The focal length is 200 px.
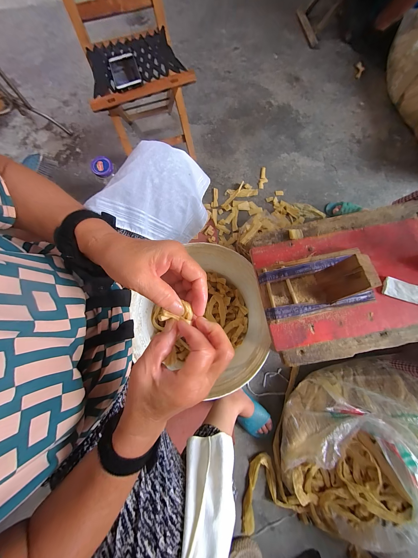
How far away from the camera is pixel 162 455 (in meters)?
0.34

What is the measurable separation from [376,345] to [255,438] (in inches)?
22.27

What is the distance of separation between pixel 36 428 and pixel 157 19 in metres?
1.05

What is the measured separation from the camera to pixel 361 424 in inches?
21.10

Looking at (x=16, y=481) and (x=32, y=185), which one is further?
(x=32, y=185)

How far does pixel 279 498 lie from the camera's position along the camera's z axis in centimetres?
61.1

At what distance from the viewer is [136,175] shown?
1.215ft

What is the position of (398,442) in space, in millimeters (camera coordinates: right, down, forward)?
(472, 407, 492)

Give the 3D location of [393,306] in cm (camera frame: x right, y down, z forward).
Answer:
(29.0, 4.2, 31.0)

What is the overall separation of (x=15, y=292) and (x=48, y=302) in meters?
0.03

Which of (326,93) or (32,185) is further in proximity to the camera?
(326,93)

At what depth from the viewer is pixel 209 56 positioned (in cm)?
102.9

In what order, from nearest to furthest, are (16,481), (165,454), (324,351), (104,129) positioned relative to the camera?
1. (16,481)
2. (324,351)
3. (165,454)
4. (104,129)

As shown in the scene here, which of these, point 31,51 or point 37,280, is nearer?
point 37,280

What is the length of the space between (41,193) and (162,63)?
0.66 metres

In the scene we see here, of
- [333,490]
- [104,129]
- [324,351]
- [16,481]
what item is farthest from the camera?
[104,129]

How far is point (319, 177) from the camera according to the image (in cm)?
86.4

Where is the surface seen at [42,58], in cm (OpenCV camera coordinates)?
(-85.6, -113.3, 101.6)

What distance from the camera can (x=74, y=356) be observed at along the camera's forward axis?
254mm

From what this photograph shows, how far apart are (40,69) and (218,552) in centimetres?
183.8

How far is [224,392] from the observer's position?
1.177 ft

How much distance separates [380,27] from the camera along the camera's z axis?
896 mm

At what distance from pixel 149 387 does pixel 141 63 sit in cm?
87.8
